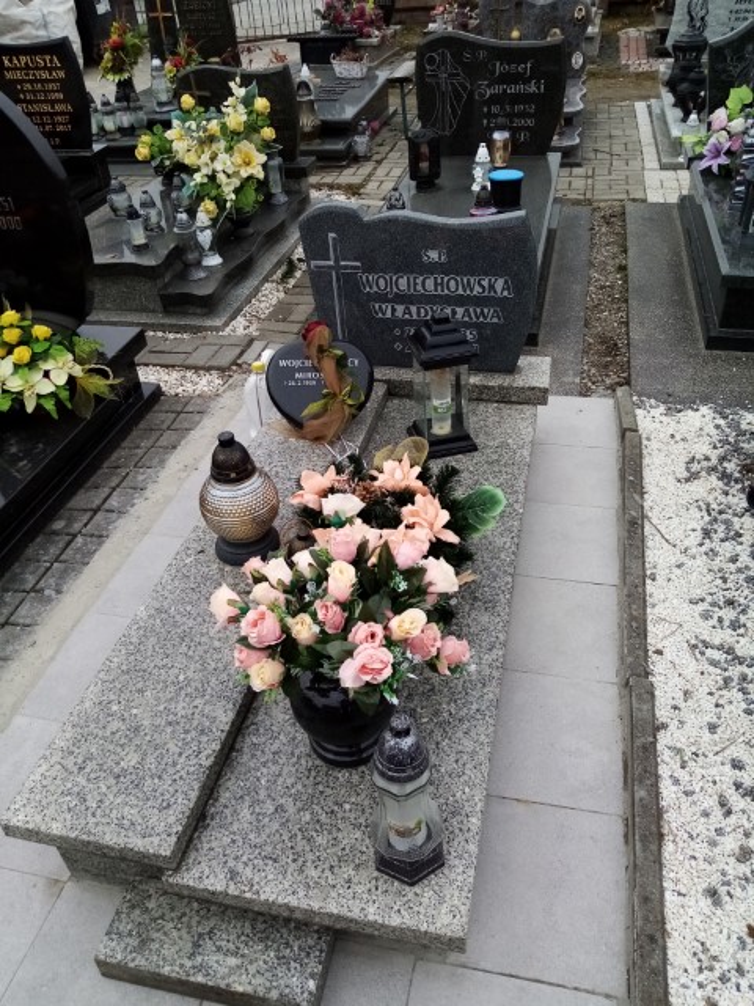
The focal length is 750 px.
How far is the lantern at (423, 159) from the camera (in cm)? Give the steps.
Edge pixels: (423, 129), (425, 190)
Actual span ≈ 28.5 cm
Span in pixels = √((425 - 423)² + (190 - 129)²) = 61 px
Depth = focal length · actual span / span in pixels = 750 · 28.5 / 61 = 350.4 cm
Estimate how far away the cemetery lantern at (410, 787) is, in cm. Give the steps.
Edge pixels: (404, 713), (410, 885)
Actual span ≈ 24.5 cm
Span in pixels = √((410 - 404)² + (885 - 713)²) = 172 px
Depth = focal length · actual span / span in pixels = 750 · 24.5 / 172 = 106.8 cm
